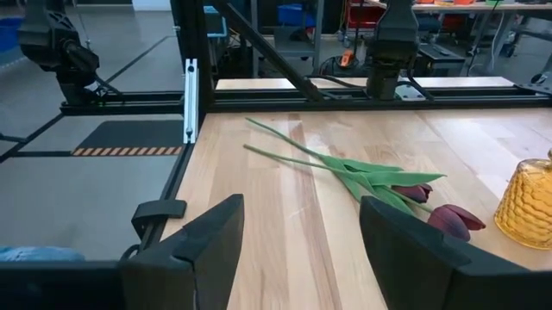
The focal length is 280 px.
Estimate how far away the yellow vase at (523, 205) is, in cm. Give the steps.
Real size ≈ 9.0 cm
Edges: (523, 161), (523, 244)
Size in pixels = 244 − 161 = 83 px
Depth = focal length × real size / size in pixels = 280 × 9.0 / 83 = 30.4 cm
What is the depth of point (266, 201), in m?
0.35
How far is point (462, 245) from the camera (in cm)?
6.7
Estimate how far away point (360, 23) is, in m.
3.56
